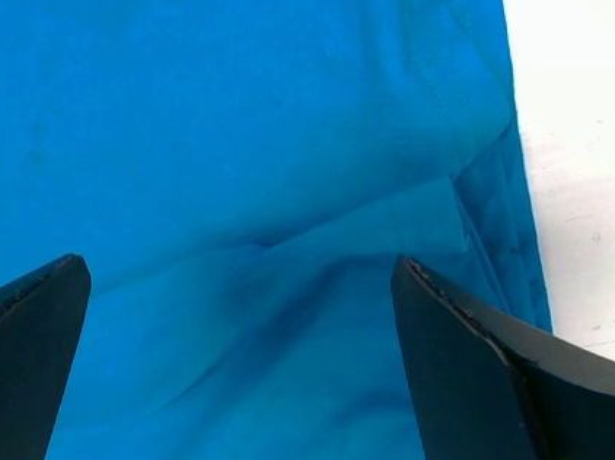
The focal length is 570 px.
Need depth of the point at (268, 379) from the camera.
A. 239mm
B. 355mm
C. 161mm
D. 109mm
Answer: A. 239mm
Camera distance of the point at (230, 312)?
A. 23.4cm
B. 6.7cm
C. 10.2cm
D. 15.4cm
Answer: A. 23.4cm
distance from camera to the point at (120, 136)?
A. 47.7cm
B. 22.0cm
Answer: B. 22.0cm
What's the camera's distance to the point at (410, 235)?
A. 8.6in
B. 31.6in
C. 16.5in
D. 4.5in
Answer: A. 8.6in
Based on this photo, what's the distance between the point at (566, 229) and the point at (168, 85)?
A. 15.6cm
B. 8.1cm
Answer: A. 15.6cm
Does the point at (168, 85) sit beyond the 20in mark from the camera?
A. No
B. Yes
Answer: A. No
